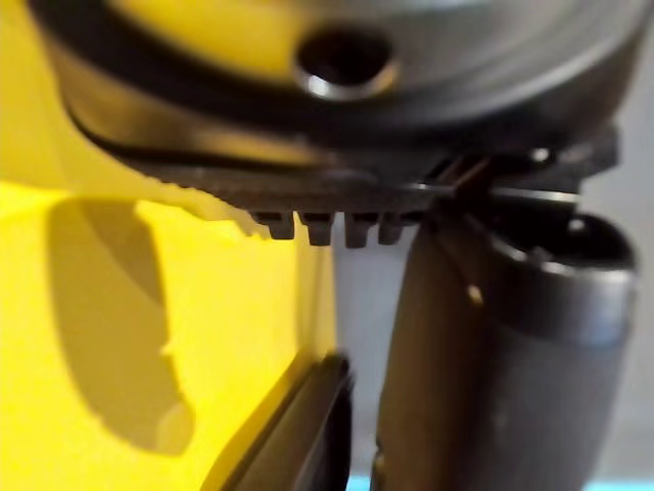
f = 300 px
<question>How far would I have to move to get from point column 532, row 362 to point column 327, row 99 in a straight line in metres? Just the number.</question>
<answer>0.048</answer>
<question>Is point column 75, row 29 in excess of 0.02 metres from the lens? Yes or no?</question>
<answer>Yes.</answer>
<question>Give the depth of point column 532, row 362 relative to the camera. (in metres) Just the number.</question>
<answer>0.044</answer>
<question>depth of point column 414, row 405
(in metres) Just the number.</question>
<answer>0.063</answer>
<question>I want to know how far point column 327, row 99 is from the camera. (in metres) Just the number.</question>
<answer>0.045</answer>
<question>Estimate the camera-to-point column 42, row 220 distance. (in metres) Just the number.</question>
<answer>0.088</answer>
